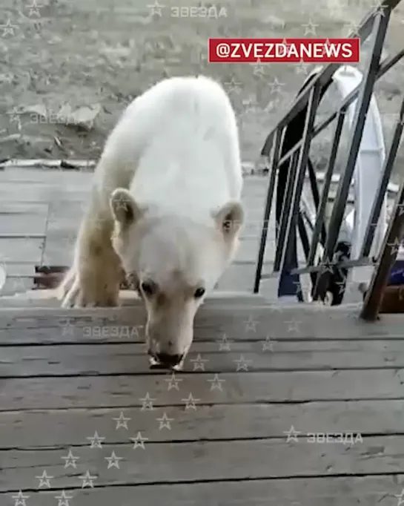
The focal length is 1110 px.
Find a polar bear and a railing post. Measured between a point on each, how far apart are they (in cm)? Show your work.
Polar bear: at (164, 210), depth ≈ 294.8 cm
Railing post: at (351, 150), depth ≈ 309.6 cm
Gap in the image plane ≈ 54.7 cm
Depth gap = 309.6 − 294.8 = 14.8 cm
Straight-line distance = √(gap in the image plane² + depth gap²) = √(54.7² + 14.8²) = 56.7 cm
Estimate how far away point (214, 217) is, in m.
2.97
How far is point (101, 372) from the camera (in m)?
2.78
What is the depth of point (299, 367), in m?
2.82
